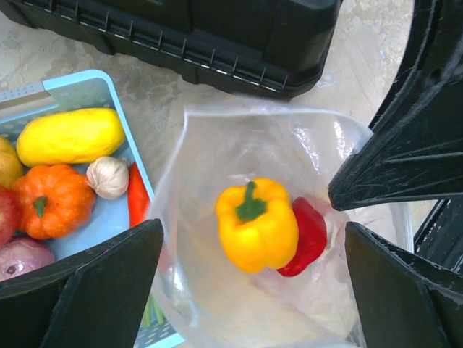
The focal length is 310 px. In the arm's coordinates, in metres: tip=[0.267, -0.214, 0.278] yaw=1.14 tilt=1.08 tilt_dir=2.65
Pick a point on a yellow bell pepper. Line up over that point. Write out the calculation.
Yellow bell pepper: pixel (271, 235)
Spot straight below the gripper: (239, 237)
Offset right in the image ≈ 0.028 m
Offset up in the image ≈ 0.002 m
Image right, in the arm's axes = (cos(yaw), sin(yaw)) = (cos(1.14), sin(1.14)) = (0.418, 0.909)
Image up, in the arm's axes = (-sin(yaw), cos(yaw)) = (-0.909, 0.418)
Move = offset right × image right + offset up × image up = 0.028 × (0.418, 0.909) + 0.002 × (-0.909, 0.418) = (0.010, 0.026) m
New position = tip + move = (0.267, -0.214) + (0.010, 0.026) = (0.277, -0.188) m
Length of the move = √(0.010² + 0.026²) = 0.028 m
Lined up already (within 0.02 m)? 0.028 ≥ 0.02, so no
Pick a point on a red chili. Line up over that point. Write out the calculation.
Red chili: pixel (137, 191)
Spot straight below the gripper: (239, 237)
Offset right in the image ≈ -0.118 m
Offset up in the image ≈ 0.056 m
Image right, in the arm's axes = (cos(yaw), sin(yaw)) = (cos(1.14), sin(1.14)) = (0.418, 0.909)
Image up, in the arm's axes = (-sin(yaw), cos(yaw)) = (-0.909, 0.418)
Move = offset right × image right + offset up × image up = -0.118 × (0.418, 0.909) + 0.056 × (-0.909, 0.418) = (-0.100, -0.084) m
New position = tip + move = (0.267, -0.214) + (-0.100, -0.084) = (0.167, -0.298) m
Length of the move = √((-0.100)² + (-0.084)²) = 0.131 m
Lined up already (within 0.02 m)? 0.131 ≥ 0.02, so no
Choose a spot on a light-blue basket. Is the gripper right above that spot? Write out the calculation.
Light-blue basket: pixel (82, 90)
Spot straight below the gripper: (239, 237)
Offset right in the image ≈ -0.173 m
Offset up in the image ≈ 0.156 m
Image right, in the arm's axes = (cos(yaw), sin(yaw)) = (cos(1.14), sin(1.14)) = (0.418, 0.909)
Image up, in the arm's axes = (-sin(yaw), cos(yaw)) = (-0.909, 0.418)
Move = offset right × image right + offset up × image up = -0.173 × (0.418, 0.909) + 0.156 × (-0.909, 0.418) = (-0.214, -0.092) m
New position = tip + move = (0.267, -0.214) + (-0.214, -0.092) = (0.053, -0.306) m
Length of the move = √((-0.214)² + (-0.092)²) = 0.233 m
Lined up (within 0.02 m)? 0.233 ≥ 0.02, so no
